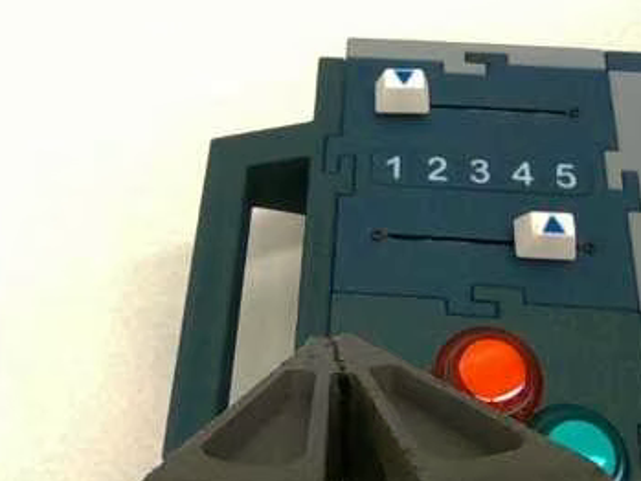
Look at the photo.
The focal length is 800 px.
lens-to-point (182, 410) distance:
24.2 cm
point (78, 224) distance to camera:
30.6 cm
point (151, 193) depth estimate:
31.4 cm
